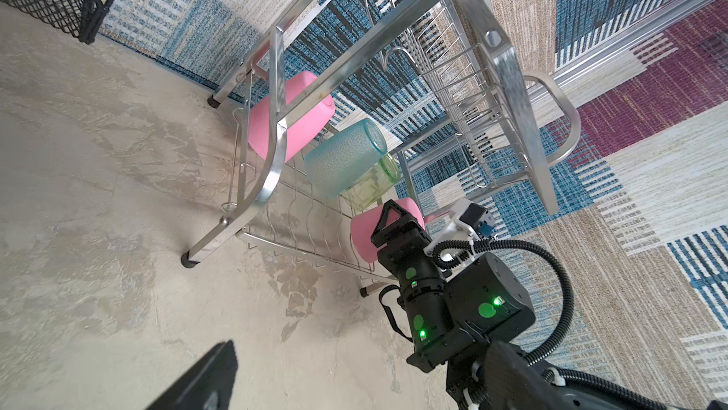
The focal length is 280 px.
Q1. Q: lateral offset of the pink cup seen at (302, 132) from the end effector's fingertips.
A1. Approximately 2.7 inches to the left.

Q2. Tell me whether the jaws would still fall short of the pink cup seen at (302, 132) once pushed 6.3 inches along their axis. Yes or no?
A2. yes

